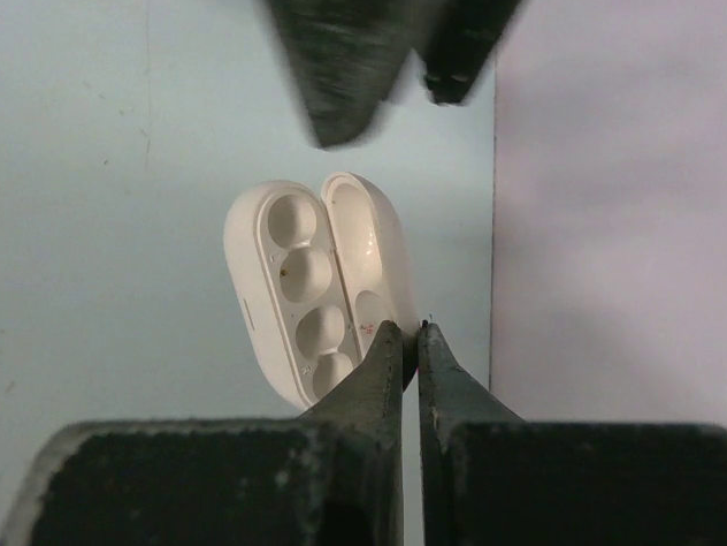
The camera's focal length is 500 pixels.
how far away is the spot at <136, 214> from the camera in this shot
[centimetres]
That's 38.1 centimetres.
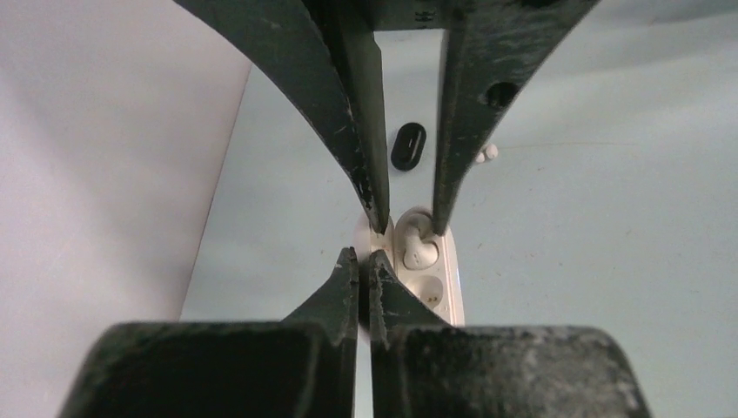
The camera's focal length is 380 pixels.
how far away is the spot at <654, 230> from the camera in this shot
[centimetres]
That's 35.5 centimetres.
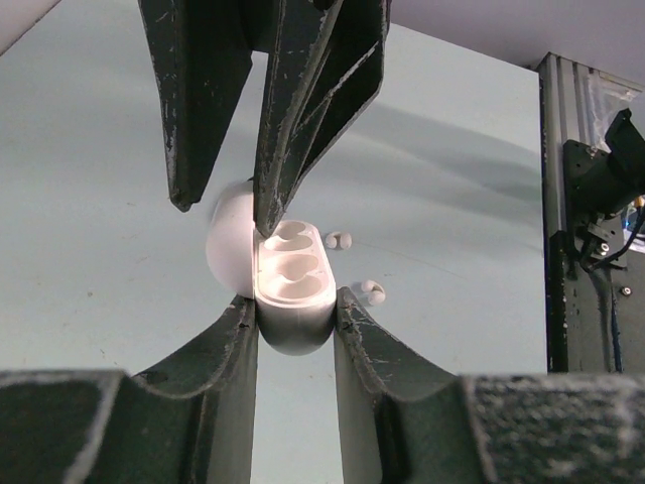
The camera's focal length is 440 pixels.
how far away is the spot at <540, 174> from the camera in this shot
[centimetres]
That's 59.9 centimetres.
